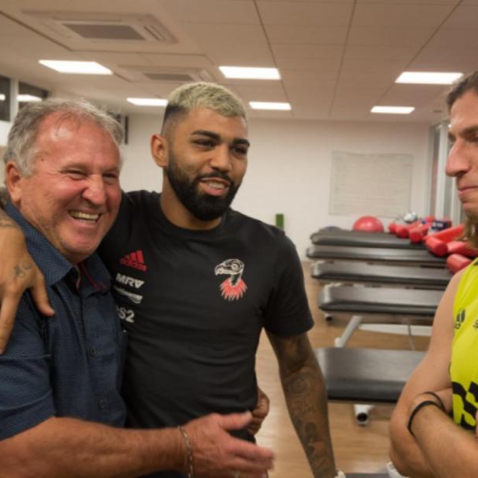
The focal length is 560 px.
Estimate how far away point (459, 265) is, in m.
4.824
